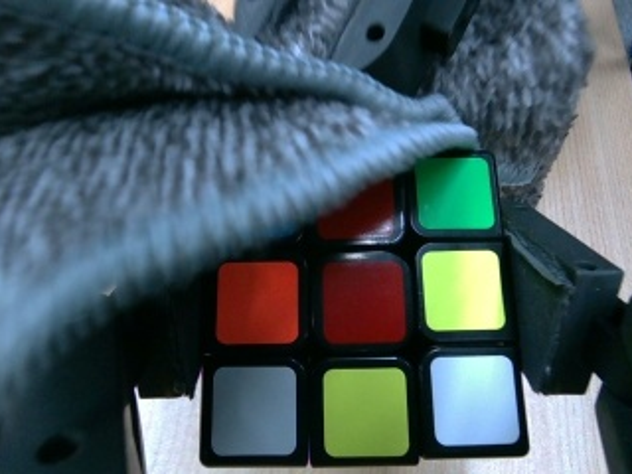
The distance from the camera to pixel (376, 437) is seven centimetres.
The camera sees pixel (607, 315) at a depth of seven centimetres.
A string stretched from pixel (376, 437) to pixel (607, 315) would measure four centimetres.
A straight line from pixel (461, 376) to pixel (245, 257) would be four centimetres long.
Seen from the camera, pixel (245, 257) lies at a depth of eight centimetres.
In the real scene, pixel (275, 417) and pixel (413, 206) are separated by five centimetres, point to point.
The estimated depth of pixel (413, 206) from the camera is eight centimetres.
